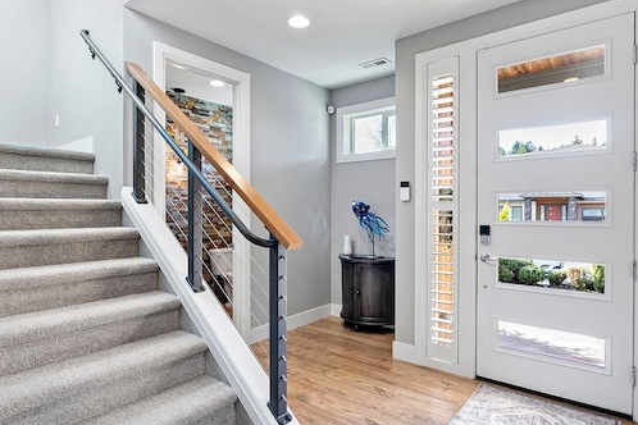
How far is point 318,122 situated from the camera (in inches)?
177

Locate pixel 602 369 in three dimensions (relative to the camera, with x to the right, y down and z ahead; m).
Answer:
(1.74, 0.96, 2.34)

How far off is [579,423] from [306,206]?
9.71ft

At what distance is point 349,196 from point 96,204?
267 centimetres

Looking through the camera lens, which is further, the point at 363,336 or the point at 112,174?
the point at 363,336

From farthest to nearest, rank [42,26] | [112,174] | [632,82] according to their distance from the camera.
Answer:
[42,26]
[112,174]
[632,82]

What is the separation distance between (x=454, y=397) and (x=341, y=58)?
9.80ft

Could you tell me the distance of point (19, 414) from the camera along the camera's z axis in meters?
1.40

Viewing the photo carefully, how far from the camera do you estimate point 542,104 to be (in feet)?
8.46

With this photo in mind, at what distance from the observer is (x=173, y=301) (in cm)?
209

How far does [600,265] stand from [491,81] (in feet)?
4.67

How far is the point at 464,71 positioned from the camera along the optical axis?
9.53ft

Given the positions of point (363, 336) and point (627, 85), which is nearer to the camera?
point (627, 85)

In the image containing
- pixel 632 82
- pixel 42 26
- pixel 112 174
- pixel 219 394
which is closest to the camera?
pixel 219 394

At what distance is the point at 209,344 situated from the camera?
1.95 m

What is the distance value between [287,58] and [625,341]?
3394mm

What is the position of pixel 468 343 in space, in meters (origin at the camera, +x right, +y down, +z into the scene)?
(1.11, 0.97, 2.87)

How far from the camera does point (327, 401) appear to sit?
8.27 ft

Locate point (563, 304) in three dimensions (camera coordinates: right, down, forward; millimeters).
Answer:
(1578, 593, 2488)

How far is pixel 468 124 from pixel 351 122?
6.23 feet

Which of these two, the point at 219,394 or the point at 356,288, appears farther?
the point at 356,288

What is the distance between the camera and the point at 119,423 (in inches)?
61.4

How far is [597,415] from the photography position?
7.57 ft
